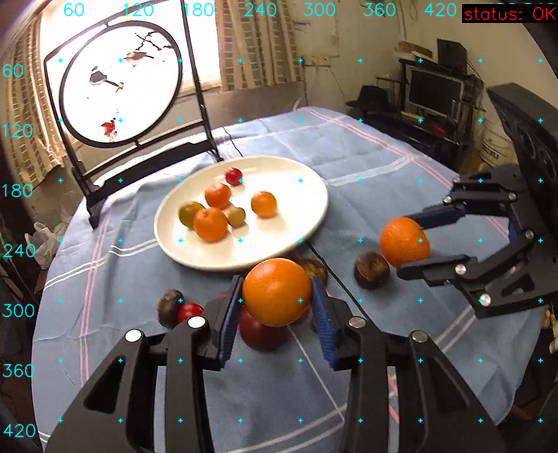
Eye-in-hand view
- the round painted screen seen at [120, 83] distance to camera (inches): 11.0
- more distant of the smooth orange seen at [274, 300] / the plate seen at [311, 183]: plate
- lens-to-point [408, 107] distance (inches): 45.8
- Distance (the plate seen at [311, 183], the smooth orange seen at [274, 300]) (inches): 9.9
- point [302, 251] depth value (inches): 10.1
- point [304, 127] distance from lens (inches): 23.0
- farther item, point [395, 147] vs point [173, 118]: point [173, 118]
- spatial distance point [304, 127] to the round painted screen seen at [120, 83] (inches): 20.1
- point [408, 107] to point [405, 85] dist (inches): 6.6
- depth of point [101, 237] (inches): 12.6
